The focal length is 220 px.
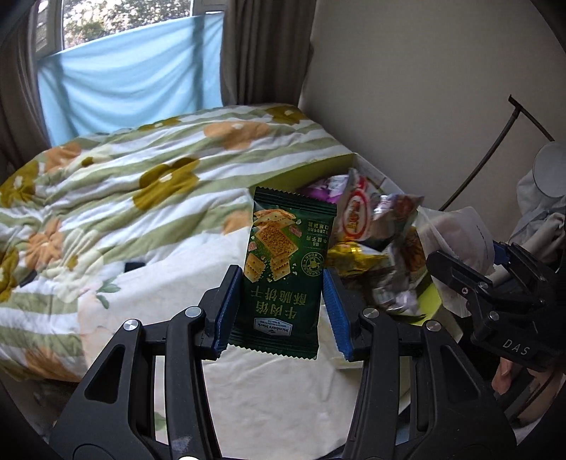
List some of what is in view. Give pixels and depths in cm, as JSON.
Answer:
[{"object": "green pack", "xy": [287, 269], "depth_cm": 11.8}]

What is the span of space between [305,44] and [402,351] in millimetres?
1530

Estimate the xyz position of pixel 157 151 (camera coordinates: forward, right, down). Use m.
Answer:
(0.798, -0.541, -0.279)

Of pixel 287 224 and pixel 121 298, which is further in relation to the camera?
pixel 121 298

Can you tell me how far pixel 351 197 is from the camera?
296 millimetres

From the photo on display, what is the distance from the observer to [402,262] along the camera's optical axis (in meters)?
0.272

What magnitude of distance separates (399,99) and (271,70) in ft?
2.873

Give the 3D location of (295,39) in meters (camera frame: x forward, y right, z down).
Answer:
(1.061, 0.077, -1.136)

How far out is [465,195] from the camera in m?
0.622

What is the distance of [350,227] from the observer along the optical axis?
1.007 feet

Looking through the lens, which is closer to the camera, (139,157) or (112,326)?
(112,326)

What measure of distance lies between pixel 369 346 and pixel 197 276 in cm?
34.9

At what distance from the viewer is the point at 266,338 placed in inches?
4.08

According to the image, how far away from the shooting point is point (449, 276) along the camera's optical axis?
105 mm

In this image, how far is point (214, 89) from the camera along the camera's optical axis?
49.70 inches

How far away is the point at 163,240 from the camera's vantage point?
57.5 centimetres

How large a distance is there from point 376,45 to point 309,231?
1113 mm

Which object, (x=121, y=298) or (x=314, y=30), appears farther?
(x=314, y=30)
